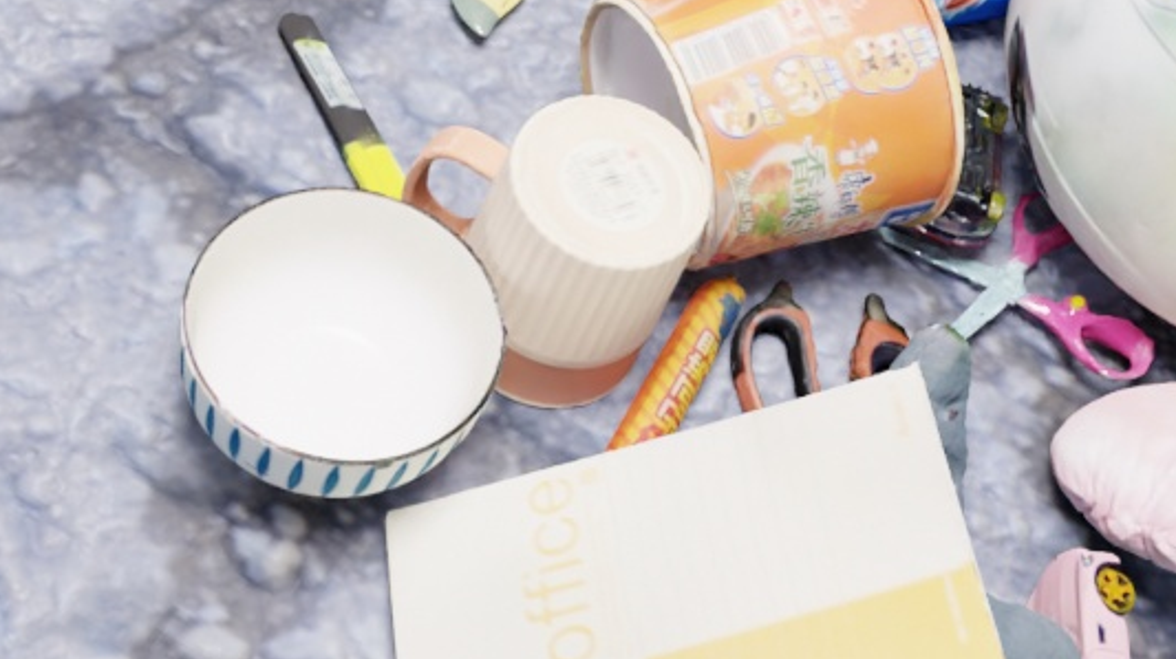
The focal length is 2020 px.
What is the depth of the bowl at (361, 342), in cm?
75.0
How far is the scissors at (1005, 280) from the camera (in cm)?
91.2
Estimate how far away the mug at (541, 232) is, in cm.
79.0
